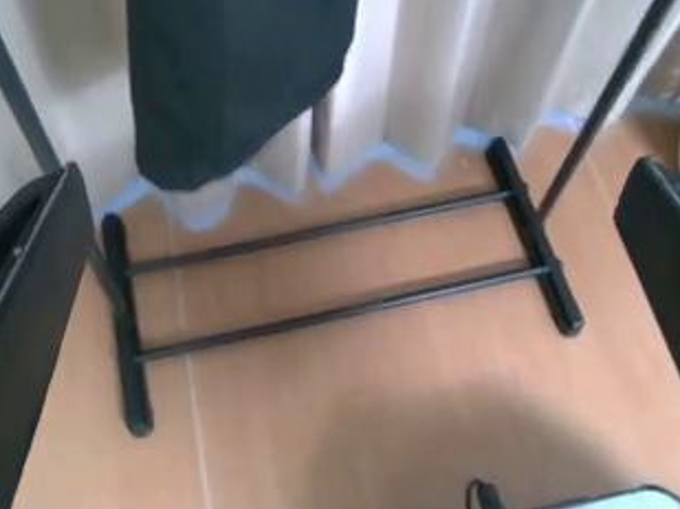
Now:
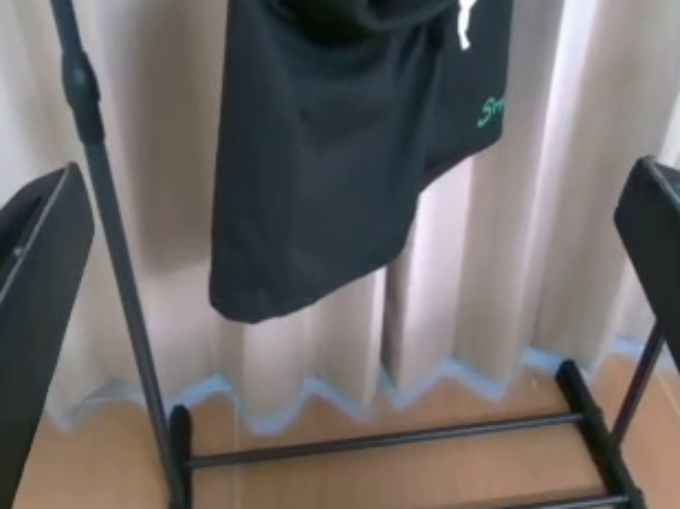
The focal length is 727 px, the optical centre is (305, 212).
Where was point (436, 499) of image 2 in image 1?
[372, 283]
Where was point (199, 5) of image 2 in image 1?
out of view
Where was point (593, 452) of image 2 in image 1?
[518, 227]
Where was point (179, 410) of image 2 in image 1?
[110, 220]
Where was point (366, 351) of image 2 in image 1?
[296, 141]
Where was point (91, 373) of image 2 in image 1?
[7, 181]
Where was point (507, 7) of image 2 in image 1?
out of view
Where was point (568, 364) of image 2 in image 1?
[498, 141]
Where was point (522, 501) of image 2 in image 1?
[452, 278]
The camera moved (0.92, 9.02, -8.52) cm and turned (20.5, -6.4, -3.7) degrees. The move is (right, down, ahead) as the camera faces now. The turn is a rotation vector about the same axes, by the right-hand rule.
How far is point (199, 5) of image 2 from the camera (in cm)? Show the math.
In image 1: out of view, so can't triangulate
Depth by eye ≈ 88.6 cm
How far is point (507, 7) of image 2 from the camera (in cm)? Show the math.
In image 1: out of view, so can't triangulate
Depth by eye ≈ 83.8 cm
